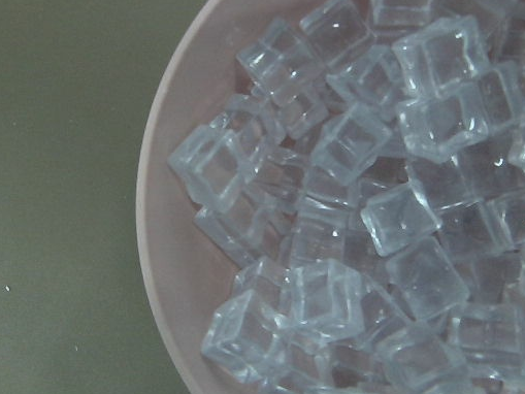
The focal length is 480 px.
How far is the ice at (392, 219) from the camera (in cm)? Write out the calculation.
Real size ≈ 2.4 cm
Edge pixels: (370, 231), (426, 203)
Size in the image = √((426 − 370)² + (231 − 203)²) = 63 px
Depth = focal length × real size ÷ size in the image = 480 × 2.4 ÷ 63 = 18.3 cm
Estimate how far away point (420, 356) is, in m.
0.170
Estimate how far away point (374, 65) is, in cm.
18.0
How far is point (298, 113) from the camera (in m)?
0.190
